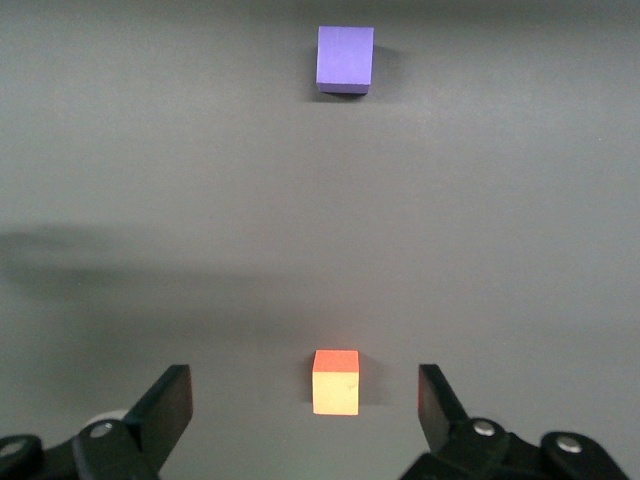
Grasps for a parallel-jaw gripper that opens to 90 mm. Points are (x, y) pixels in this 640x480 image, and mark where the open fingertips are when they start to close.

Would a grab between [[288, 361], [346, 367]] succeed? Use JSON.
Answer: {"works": false, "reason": "finger_hits_object"}

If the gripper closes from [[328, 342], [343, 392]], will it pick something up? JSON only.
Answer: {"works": false, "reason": "finger_hits_object"}

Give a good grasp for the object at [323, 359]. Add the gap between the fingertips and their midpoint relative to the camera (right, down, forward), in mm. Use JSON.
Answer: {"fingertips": [[308, 380], [364, 381]], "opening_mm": 79, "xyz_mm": [20, 197, 546]}

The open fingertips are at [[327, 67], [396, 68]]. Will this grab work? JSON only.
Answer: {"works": false, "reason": "finger_hits_object"}

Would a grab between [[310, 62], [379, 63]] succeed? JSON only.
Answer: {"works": true}

